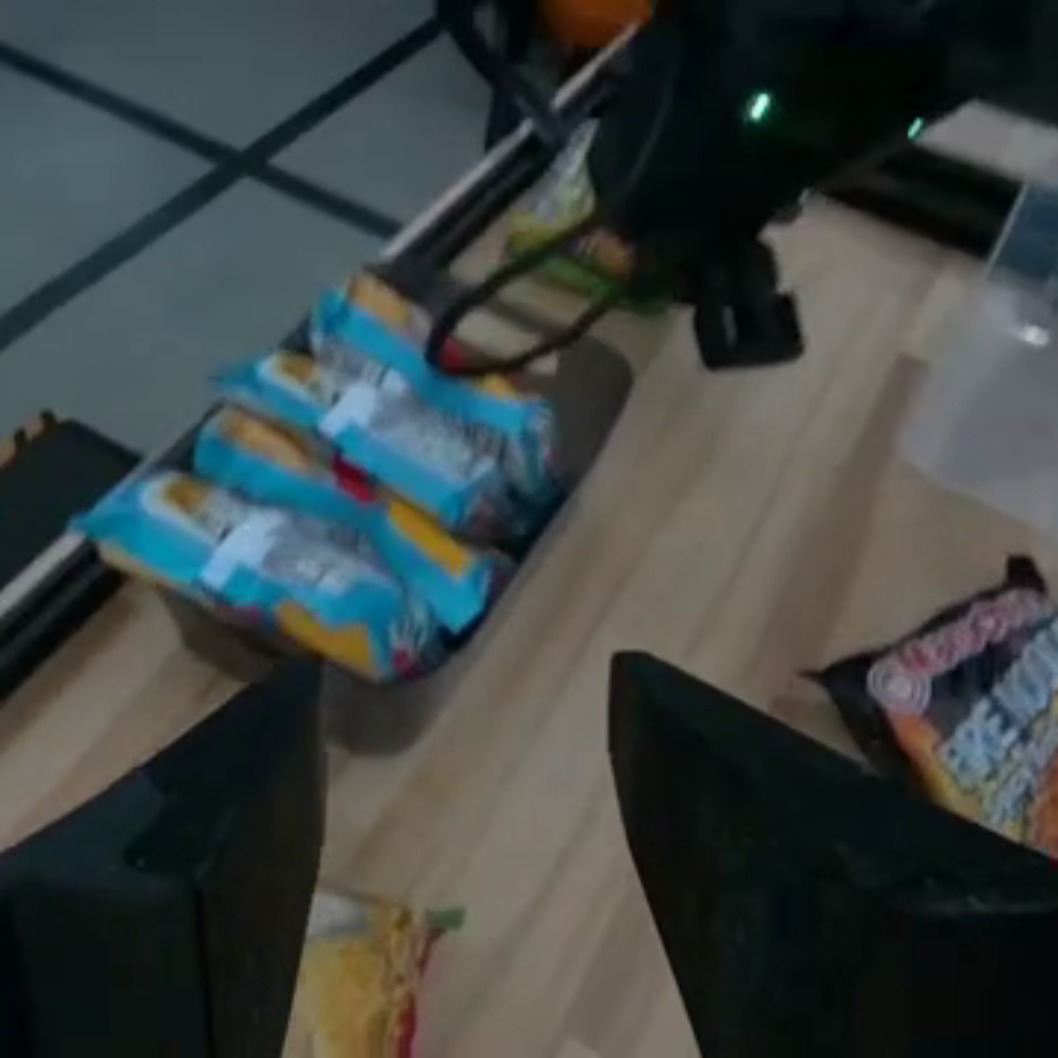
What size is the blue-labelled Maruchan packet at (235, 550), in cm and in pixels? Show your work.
Real size ≈ 11.7 cm
Edges: (107, 494), (441, 640)
Apparent size = √((441 - 107)² + (640 - 494)²) = 365 px
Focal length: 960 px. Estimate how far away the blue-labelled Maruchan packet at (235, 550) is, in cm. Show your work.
Distance = focal length × real size / apparent size = 960 × 11.7 / 365 = 30.8 cm
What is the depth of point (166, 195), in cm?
194.6
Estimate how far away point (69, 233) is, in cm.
185.4
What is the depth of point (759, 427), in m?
0.50
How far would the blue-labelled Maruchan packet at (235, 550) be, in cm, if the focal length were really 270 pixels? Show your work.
Distance = focal length × real size / apparent size = 270 × 11.7 / 365 = 8.7 cm
